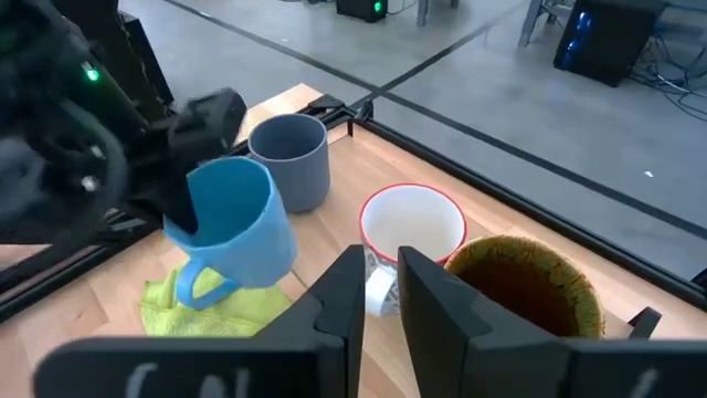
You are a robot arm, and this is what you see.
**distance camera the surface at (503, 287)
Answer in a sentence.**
In this image, the depth of the surface at (503, 287) is roughly 28.3 cm.

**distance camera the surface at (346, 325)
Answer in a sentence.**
In this image, the depth of the surface at (346, 325) is roughly 6.1 cm.

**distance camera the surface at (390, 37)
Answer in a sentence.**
In this image, the depth of the surface at (390, 37) is roughly 327.1 cm.

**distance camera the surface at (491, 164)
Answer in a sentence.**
In this image, the depth of the surface at (491, 164) is roughly 202.3 cm.

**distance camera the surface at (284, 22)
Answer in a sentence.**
In this image, the depth of the surface at (284, 22) is roughly 357.4 cm.

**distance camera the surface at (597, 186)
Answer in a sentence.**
In this image, the depth of the surface at (597, 186) is roughly 187.7 cm.

